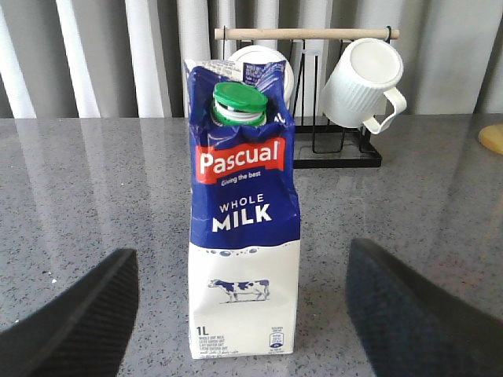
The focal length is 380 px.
- If the white mug @ (367,72) and the green round cap @ (244,97) exchange spots in this image, where does the white mug @ (367,72) sit relative to the green round cap @ (244,97), left or right?
= left
- Placing cropped thumbnails of the green round cap @ (244,97) and the white mug @ (367,72) side by side in their original left-to-right order, which would be at the left end, the green round cap @ (244,97) or the white mug @ (367,72)?
= the green round cap
- If you set aside whichever of the green round cap @ (244,97) and the white mug @ (367,72) is farther from the camera, is the green round cap @ (244,97) what remains?
= yes
